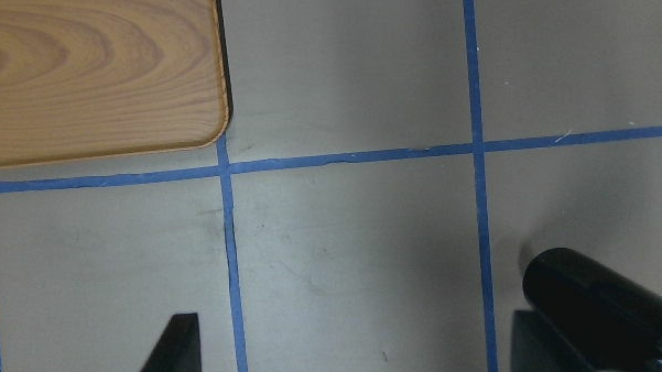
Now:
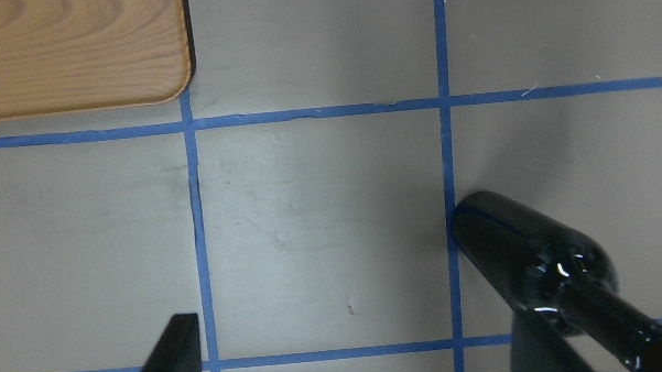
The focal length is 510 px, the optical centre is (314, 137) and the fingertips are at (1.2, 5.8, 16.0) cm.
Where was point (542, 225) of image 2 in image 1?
[606, 279]
